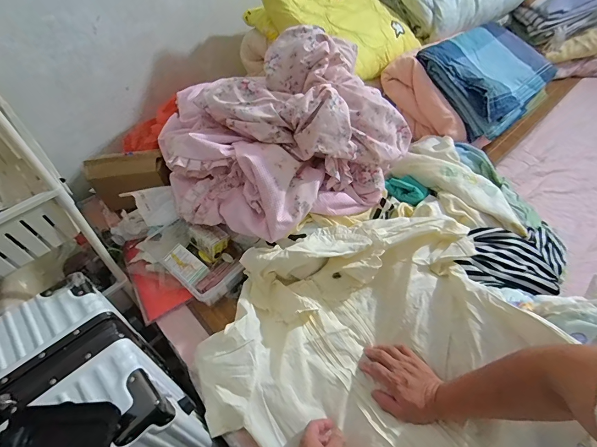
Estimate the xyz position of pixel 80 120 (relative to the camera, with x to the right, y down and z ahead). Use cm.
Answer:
(-57.2, -27.1, 85.5)

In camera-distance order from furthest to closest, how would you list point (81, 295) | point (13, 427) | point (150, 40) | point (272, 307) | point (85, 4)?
point (150, 40)
point (85, 4)
point (272, 307)
point (81, 295)
point (13, 427)

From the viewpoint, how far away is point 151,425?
381 mm

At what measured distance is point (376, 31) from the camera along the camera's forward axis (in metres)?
0.884

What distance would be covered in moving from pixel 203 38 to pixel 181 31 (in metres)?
0.072

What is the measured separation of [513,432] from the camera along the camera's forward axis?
47.9cm

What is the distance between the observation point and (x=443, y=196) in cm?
74.1

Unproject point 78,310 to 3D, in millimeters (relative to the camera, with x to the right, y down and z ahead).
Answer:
(-304, 121, 451)

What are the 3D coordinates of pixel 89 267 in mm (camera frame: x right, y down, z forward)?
(-522, 110, 815)

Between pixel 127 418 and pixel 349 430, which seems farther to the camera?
pixel 349 430

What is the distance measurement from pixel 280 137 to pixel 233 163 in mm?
104

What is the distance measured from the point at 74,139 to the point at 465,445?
106.4 centimetres

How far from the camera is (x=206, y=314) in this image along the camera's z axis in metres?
0.688

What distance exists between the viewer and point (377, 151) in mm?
633

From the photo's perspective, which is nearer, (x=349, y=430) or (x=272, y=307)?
(x=349, y=430)

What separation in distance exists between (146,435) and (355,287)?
432mm

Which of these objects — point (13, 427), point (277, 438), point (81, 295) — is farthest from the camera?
point (277, 438)

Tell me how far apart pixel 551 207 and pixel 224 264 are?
0.848 metres

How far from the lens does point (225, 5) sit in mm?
999

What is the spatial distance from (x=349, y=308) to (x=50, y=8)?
92.3 cm

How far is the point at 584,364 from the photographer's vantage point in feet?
1.099

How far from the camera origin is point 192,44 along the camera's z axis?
990 mm

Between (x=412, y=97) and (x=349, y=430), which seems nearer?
(x=349, y=430)
